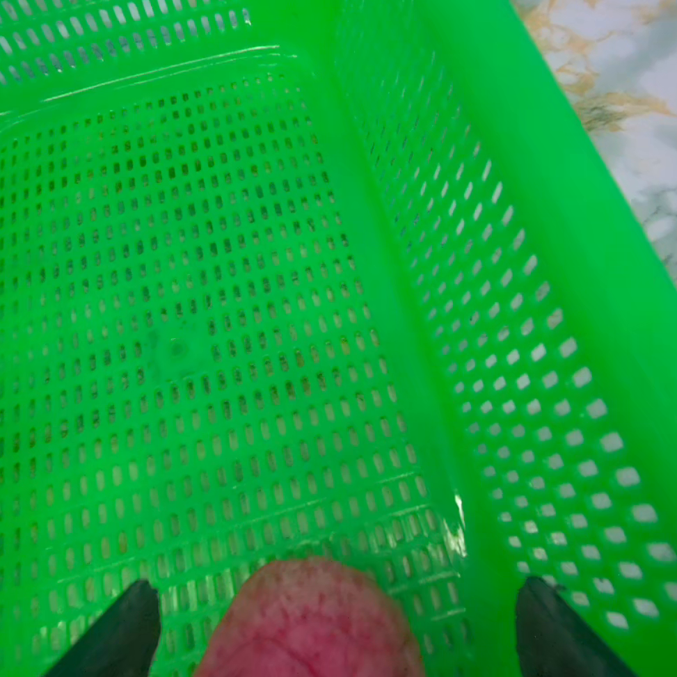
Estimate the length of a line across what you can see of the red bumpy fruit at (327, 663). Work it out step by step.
True size ≈ 5.3 cm
Edge pixels: (201, 663), (419, 663)
Apparent size = 419 − 201 = 218 px
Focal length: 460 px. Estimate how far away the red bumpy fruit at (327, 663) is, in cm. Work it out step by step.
Depth = focal length × true size ÷ apparent size = 460 × 5.3 ÷ 218 = 11.2 cm
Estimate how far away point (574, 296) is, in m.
0.11
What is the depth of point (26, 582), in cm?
17.1
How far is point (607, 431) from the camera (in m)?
0.10
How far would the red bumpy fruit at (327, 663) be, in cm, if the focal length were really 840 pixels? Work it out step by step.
Depth = focal length × true size ÷ apparent size = 840 × 5.3 ÷ 218 = 20.4 cm
